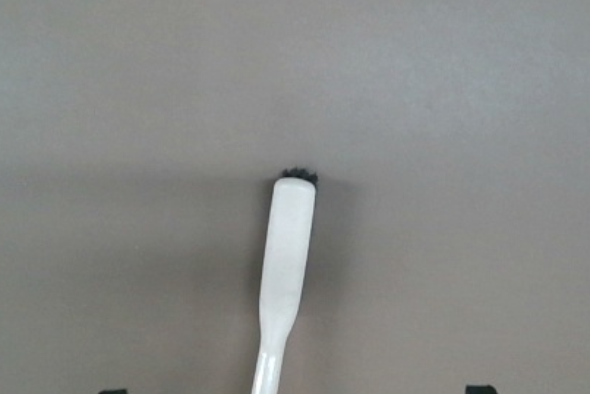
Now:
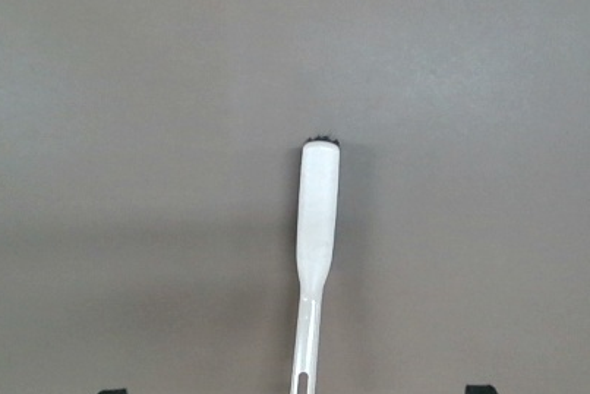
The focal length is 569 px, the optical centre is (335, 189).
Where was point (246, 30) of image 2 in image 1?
[223, 42]
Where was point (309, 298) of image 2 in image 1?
[269, 352]
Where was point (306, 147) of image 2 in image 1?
[278, 183]
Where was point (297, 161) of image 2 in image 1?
[268, 198]
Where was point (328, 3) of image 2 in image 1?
[317, 19]
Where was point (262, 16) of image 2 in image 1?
[242, 28]
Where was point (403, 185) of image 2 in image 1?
[385, 229]
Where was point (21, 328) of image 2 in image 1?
out of view
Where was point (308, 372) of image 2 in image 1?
out of view
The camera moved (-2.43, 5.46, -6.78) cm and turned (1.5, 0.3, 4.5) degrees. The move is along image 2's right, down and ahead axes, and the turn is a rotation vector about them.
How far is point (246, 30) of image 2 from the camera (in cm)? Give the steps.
Match in image 1: (223, 42)
Lens distortion: small
Corrected for the turn = (223, 42) rotated by (-1.5, -0.3, -4.5) degrees = (210, 67)
Disparity in y = 67 − 30 = 37 px
Pixels from centre = 67 − 189 = -122 px
Depth = (focal length × move down − pixels from centre × move ahead) / disparity = (569 × 5.46 − (-122) × (-6.78)) / 37 = (3106.74 − 827.16) / 37 = 2279.58 / 37 = 61.6 cm
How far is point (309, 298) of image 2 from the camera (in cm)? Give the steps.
Match in image 1: (269, 352)
Lens distortion: small
Corrected for the turn = (269, 352) rotated by (-1.5, -0.3, -4.5) degrees = (279, 373)
Disparity in y = 373 − 298 = 75 px
Pixels from centre = 373 − 189 = 184 px
Depth = (focal length × move down − pixels from centre × move ahead) / disparity = (569 × 5.46 − 184 × (-6.78)) / 75 = (3106.74 − (-1247.52)) / 75 = 4354.26 / 75 = 58.1 cm
